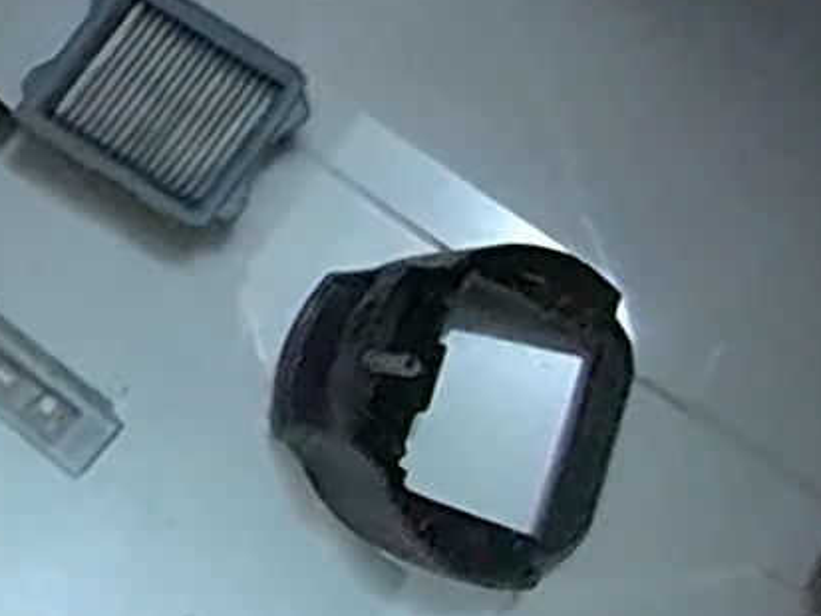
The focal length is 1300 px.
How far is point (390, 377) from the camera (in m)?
0.405
